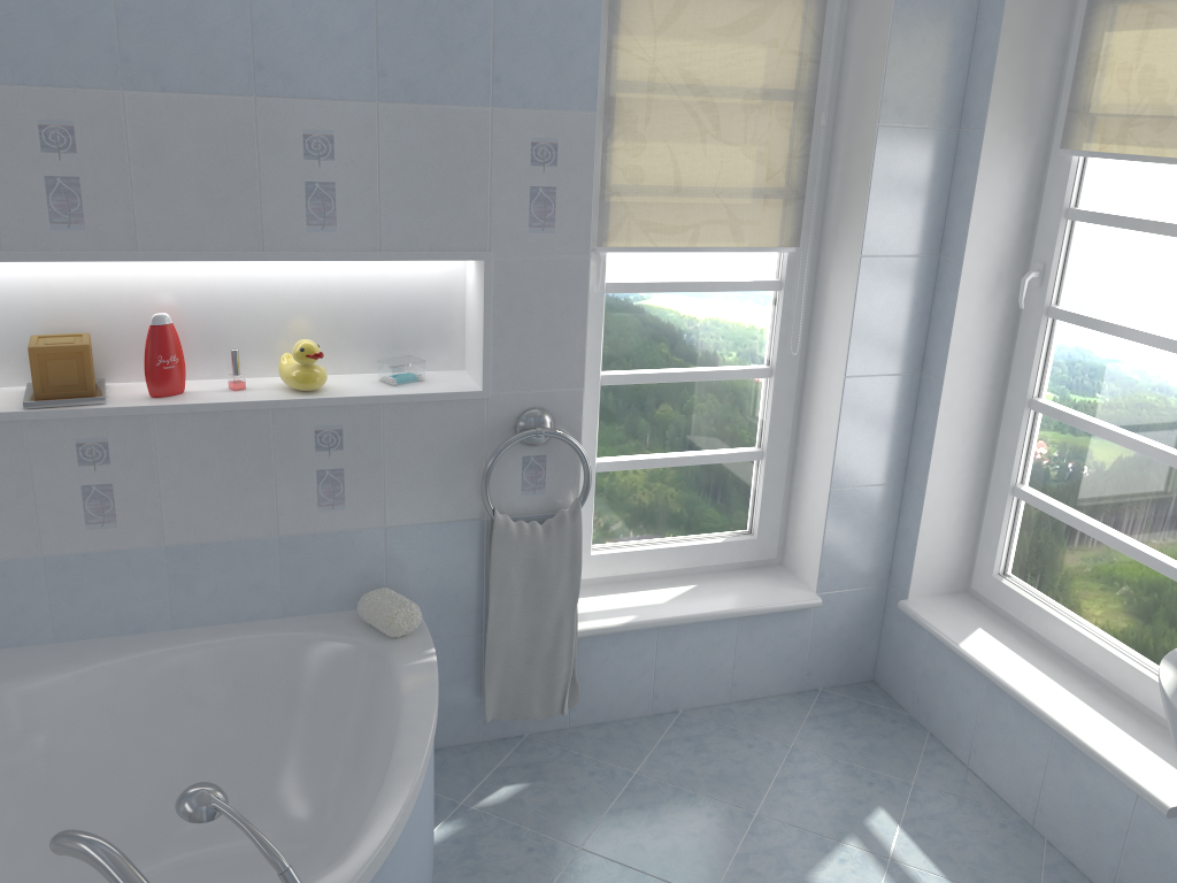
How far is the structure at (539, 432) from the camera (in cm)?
257.9
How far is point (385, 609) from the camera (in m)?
2.448
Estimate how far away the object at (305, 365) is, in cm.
241.1
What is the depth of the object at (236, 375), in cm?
238.4
